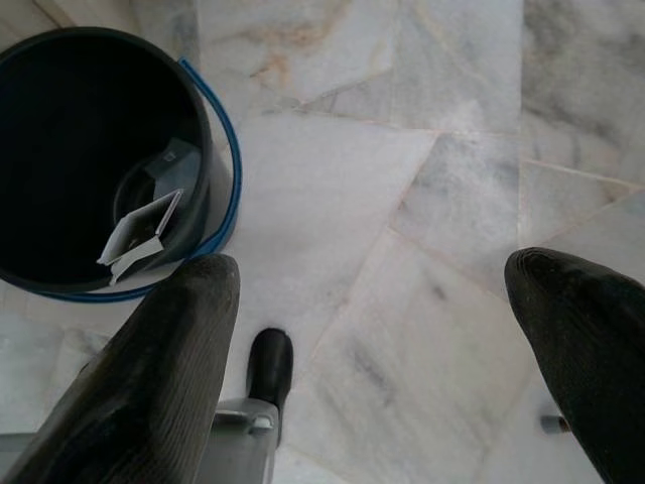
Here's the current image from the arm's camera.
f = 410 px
From the camera, how far is the spot at <448, 288>, in inches? Return JSON.
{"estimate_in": 25.8}

Now determine: the spot at <161, 250> or the spot at <443, 328>, which is farther from the camera? Return JSON.
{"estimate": "spot at <443, 328>"}

Can you tell how far the spot at <45, 391> is from the camera, in inches? Return JSON.
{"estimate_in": 25.8}

The spot at <519, 27> — depth, in inches? Return JSON.
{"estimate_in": 27.6}

